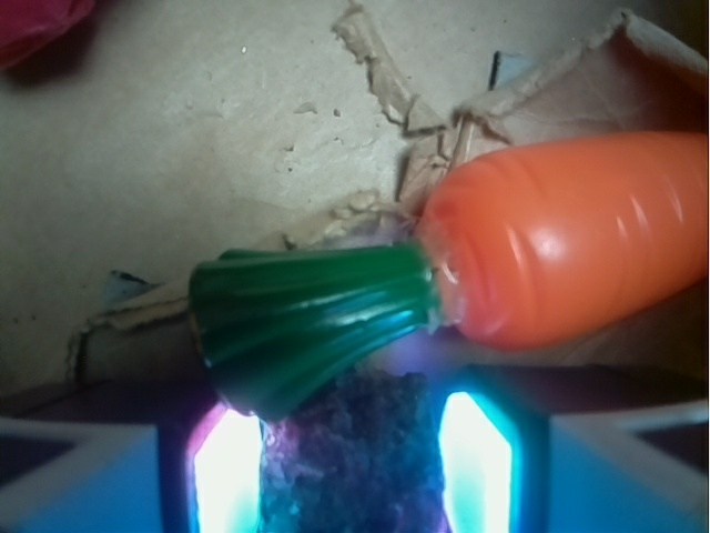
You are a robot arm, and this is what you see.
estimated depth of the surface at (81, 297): 5.6 cm
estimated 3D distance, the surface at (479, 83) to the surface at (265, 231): 4.8 cm
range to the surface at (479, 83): 6.6 cm
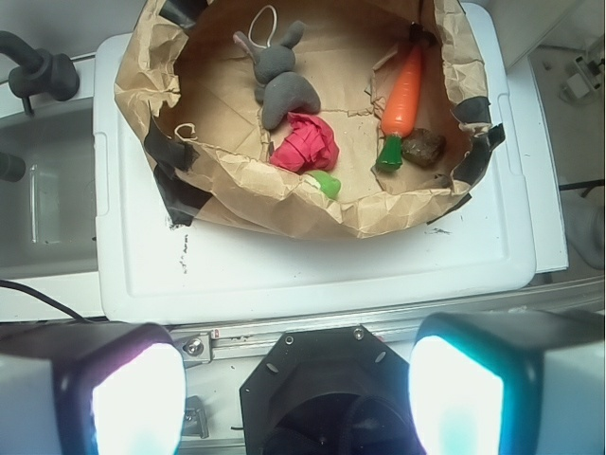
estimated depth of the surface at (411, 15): 24.2 cm
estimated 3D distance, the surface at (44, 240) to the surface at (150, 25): 23.2 cm
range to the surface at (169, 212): 29.0 cm
